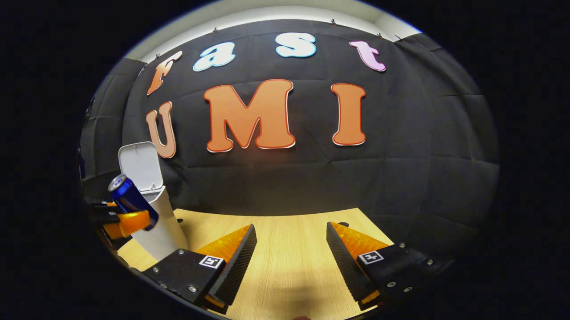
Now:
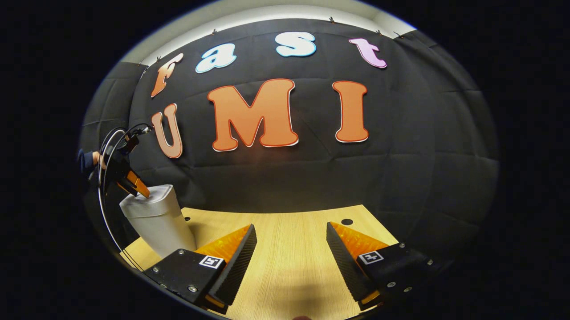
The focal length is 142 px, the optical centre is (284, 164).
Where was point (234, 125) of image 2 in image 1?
[229, 125]
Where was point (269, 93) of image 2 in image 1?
[266, 93]
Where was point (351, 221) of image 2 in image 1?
[347, 224]
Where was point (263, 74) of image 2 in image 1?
[261, 74]
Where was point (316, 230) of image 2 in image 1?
[311, 232]
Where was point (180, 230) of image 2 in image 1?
[173, 231]
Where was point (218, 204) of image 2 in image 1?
[211, 206]
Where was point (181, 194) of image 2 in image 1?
[173, 195]
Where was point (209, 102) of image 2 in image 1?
[205, 101]
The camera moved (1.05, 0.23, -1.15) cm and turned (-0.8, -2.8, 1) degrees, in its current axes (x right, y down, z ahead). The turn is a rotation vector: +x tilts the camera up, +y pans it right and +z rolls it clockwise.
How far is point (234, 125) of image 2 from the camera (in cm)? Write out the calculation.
Same point in image 1: (229, 125)
Lens distortion: too large to triangulate
Estimated depth ≈ 51.9 cm
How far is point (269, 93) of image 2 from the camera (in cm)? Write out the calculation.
Same point in image 1: (266, 93)
Lens distortion: too large to triangulate
Estimated depth ≈ 48.2 cm
